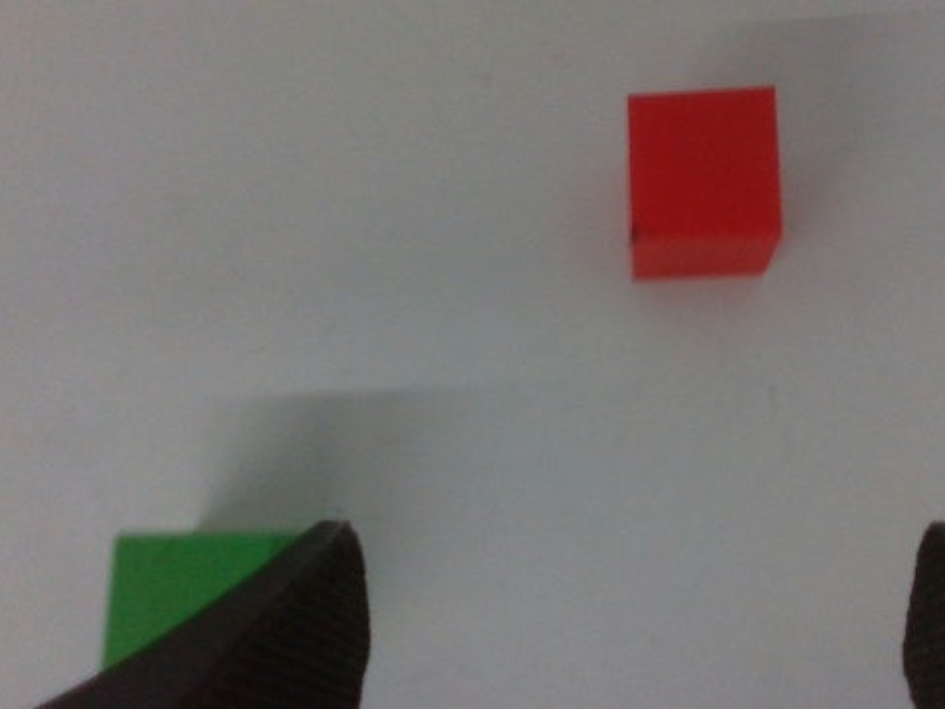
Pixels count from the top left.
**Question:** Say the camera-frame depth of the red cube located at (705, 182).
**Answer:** Its depth is about 28.9 centimetres.

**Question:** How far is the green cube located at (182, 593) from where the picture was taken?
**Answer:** It's about 27.0 centimetres away.

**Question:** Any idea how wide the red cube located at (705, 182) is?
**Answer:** Best guess: 4.9 centimetres.

